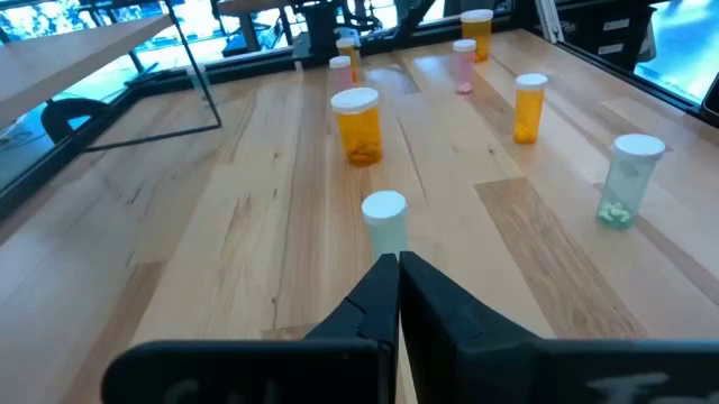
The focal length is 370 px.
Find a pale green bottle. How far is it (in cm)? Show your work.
Position in the image: (384, 220)
Edges: (369, 227), (406, 219)
Span in pixels = √((406 − 369)² + (227 − 219)²) = 38 px
Real span ≈ 2.3 cm
Depth = focal length × real span ÷ span in pixels = 370 × 2.3 ÷ 38 = 22.4 cm
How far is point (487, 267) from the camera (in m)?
0.248
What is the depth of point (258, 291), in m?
0.263
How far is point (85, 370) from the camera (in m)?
0.231
